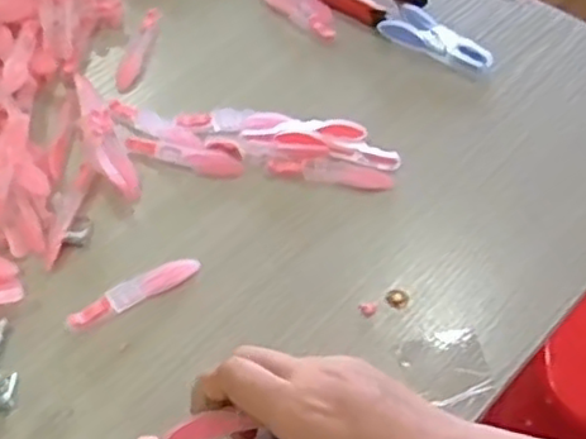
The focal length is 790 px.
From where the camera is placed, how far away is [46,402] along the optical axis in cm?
40.5

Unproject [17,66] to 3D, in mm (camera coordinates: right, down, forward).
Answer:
(-181, -99, 527)

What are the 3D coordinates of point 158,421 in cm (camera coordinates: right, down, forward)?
(-6.9, 10.4, 39.5)

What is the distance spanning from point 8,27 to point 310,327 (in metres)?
0.312

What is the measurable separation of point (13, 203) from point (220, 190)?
12.4 cm

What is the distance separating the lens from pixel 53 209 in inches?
18.74

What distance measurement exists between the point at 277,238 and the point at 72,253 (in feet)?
0.397

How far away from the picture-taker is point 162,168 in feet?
1.637

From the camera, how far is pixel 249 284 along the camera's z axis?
0.453 metres

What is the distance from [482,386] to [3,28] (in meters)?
0.404

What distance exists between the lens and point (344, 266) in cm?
45.8

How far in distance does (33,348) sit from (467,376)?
23.5cm

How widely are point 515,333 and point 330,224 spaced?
12.4cm

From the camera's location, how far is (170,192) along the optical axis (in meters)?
0.487

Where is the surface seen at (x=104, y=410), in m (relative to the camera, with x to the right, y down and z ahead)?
(-0.098, 0.100, 0.401)

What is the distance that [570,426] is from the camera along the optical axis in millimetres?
706

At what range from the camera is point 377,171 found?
0.494 m

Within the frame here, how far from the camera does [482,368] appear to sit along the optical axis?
0.413 meters
